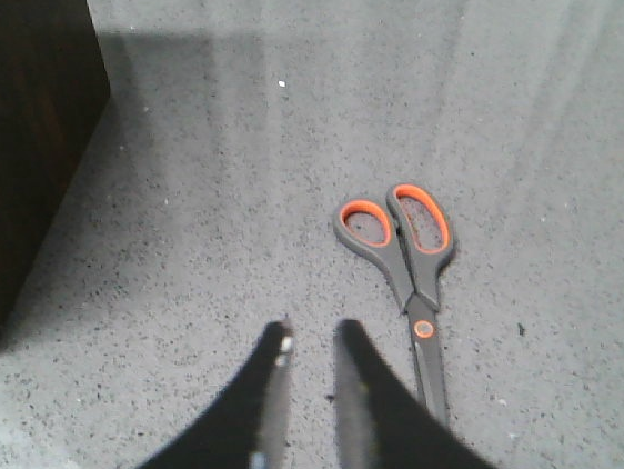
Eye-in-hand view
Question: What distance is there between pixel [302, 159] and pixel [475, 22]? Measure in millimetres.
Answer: 284

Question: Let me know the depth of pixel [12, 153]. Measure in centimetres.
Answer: 31

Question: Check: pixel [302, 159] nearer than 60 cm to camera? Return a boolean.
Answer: True

